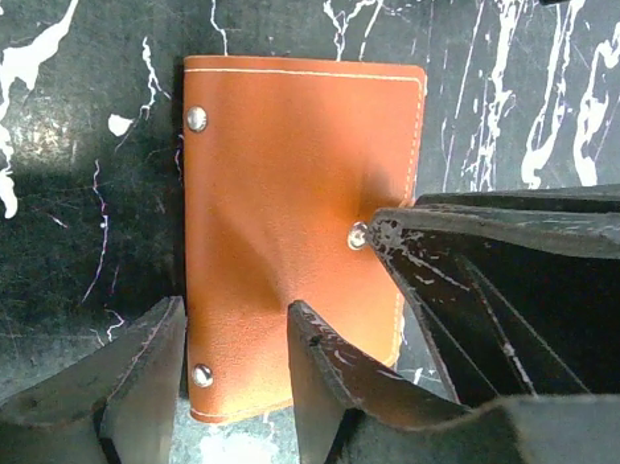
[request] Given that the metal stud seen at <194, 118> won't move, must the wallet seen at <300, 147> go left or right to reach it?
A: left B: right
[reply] A: left
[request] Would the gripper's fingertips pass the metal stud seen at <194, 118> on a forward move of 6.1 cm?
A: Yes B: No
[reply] A: Yes
